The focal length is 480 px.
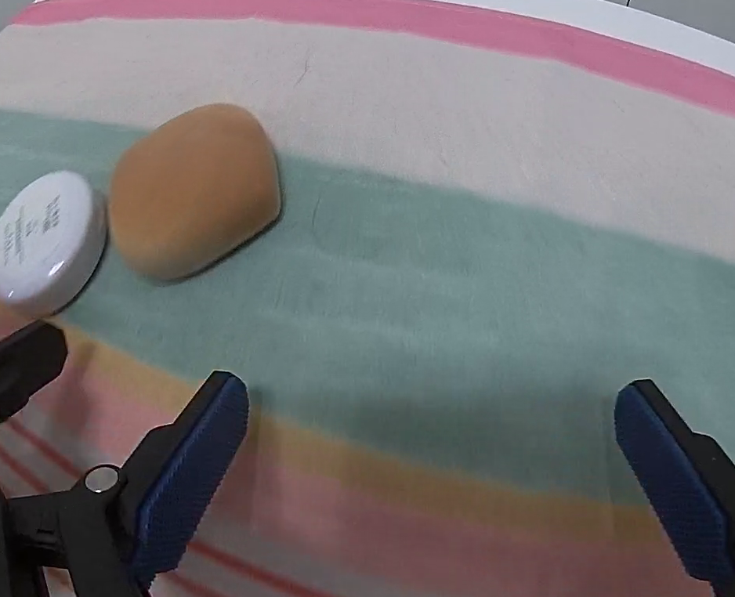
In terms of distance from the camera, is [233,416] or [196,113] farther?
[196,113]

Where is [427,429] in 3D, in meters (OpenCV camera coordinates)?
(0.015, 0.035, 0.124)

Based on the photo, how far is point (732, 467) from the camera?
6.7cm

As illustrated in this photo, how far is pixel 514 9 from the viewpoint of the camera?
0.196 meters

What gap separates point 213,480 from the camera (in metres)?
0.100

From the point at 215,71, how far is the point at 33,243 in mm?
110

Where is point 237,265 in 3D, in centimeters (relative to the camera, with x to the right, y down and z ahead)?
(-4.2, -1.0, 15.0)

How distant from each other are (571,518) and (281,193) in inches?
5.28

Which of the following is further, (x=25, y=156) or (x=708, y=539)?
(x=25, y=156)

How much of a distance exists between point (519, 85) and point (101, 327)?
18.0cm

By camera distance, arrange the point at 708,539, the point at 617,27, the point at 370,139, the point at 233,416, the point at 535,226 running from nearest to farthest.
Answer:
the point at 708,539 < the point at 233,416 < the point at 535,226 < the point at 370,139 < the point at 617,27

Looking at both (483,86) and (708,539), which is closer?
(708,539)

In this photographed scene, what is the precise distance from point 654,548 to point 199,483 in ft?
0.378

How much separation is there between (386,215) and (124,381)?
0.100 meters

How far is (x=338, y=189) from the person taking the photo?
0.159 m

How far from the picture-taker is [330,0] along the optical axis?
8.26 inches

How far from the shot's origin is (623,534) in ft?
0.344

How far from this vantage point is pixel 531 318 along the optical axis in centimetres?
13.3

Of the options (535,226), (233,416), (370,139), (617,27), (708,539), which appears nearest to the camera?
(708,539)

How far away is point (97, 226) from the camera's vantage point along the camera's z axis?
153 mm

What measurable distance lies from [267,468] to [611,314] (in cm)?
10.8

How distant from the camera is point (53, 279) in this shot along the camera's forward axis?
140 mm

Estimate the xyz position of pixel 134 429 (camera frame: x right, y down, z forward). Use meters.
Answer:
(-0.071, 0.041, 0.131)
